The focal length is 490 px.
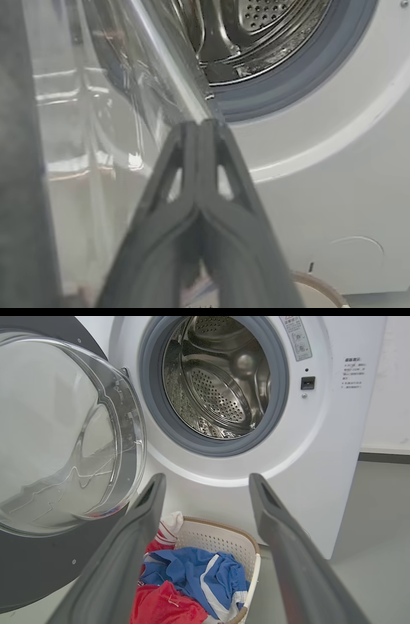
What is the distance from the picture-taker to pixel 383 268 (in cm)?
71.5

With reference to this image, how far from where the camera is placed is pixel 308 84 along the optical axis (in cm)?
56.1

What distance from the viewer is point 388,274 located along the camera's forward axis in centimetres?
72.4

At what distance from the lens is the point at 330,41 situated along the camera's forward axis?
21.20 inches

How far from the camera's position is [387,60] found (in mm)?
551

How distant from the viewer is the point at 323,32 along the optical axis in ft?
1.808

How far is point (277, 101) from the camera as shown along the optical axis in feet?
1.870

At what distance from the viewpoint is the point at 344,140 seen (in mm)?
588
